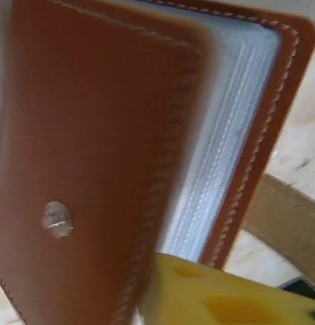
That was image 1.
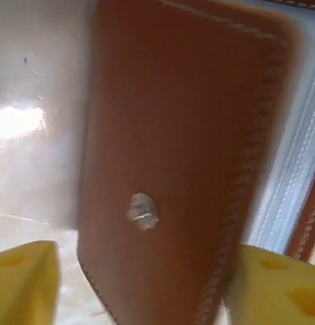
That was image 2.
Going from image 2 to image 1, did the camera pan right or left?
right
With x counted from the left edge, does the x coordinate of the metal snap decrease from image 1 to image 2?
no
